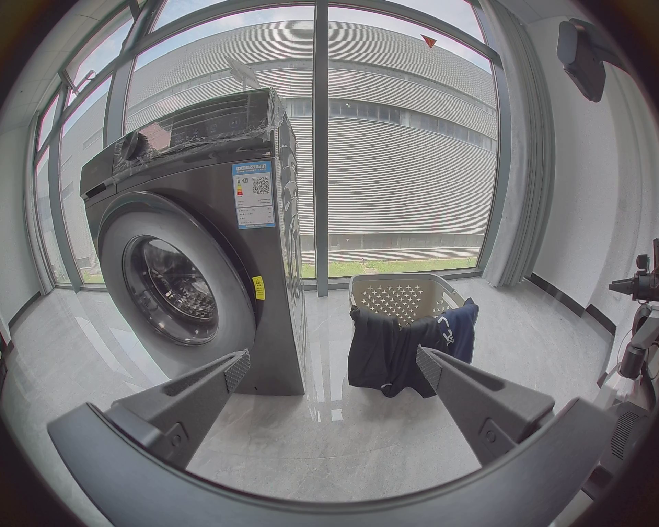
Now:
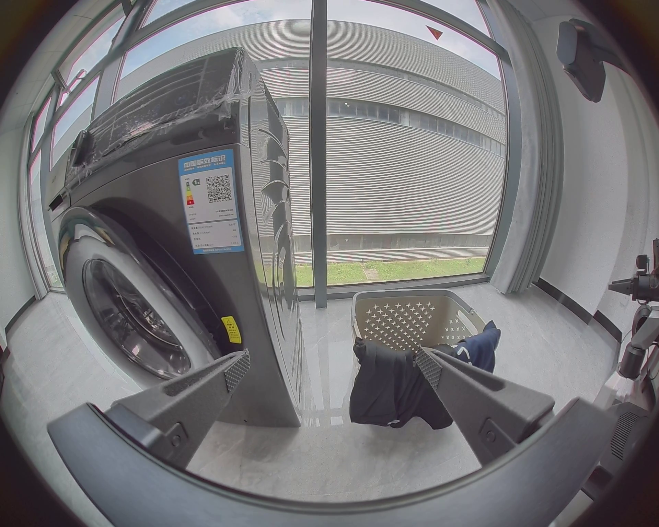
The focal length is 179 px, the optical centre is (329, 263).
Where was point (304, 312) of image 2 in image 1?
[308, 300]
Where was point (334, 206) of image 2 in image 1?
[336, 206]
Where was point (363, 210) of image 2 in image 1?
[361, 208]
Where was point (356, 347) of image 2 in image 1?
[352, 311]
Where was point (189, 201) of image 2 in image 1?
[239, 192]
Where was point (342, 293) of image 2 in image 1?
[342, 283]
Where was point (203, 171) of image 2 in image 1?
[250, 173]
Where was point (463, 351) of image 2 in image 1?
[443, 320]
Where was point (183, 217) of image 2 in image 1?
[233, 203]
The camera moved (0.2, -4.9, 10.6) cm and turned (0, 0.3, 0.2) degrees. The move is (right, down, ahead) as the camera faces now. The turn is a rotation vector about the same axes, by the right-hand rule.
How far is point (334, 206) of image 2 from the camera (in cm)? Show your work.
Same point in image 1: (336, 206)
Lens distortion: small
With the camera's turn undone = (336, 206) rotated by (0, -0.3, -0.2) degrees = (335, 206)
Disparity in x = 335 - 334 = 1 px, too small to triangulate
Estimated depth: about 95.7 cm
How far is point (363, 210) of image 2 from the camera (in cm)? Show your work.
Same point in image 1: (361, 208)
Lens distortion: small
With the camera's turn undone = (361, 208) rotated by (0, -0.3, -0.2) degrees = (360, 208)
Disparity in x = 360 - 363 = -3 px, too small to triangulate
Estimated depth: about 98.4 cm
